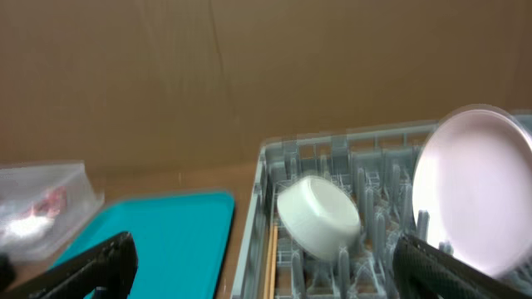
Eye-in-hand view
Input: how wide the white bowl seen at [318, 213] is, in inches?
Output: 3.9
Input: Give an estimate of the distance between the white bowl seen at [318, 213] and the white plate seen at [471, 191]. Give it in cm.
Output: 18.5
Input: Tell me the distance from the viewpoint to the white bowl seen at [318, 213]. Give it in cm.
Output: 31.8
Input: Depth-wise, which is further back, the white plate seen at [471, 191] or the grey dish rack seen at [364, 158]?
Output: grey dish rack
